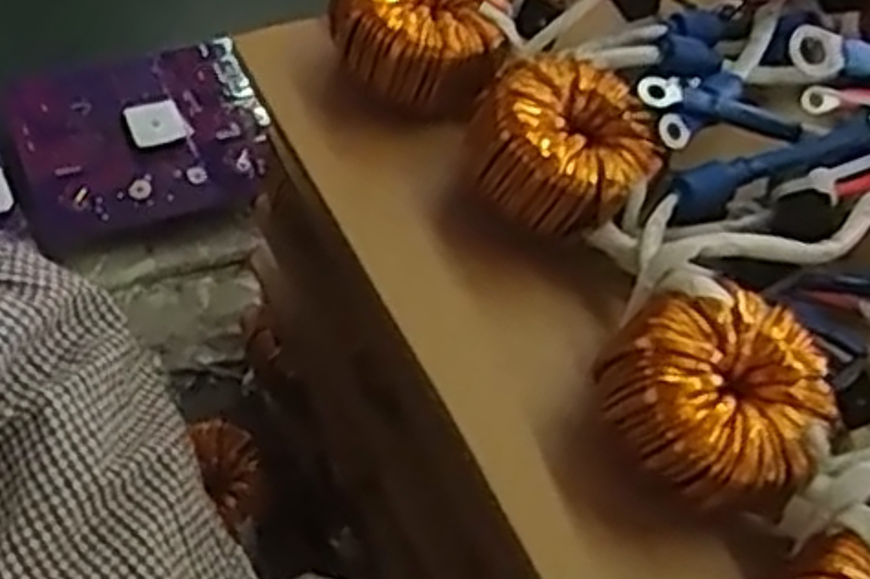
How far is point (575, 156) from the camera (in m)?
0.360
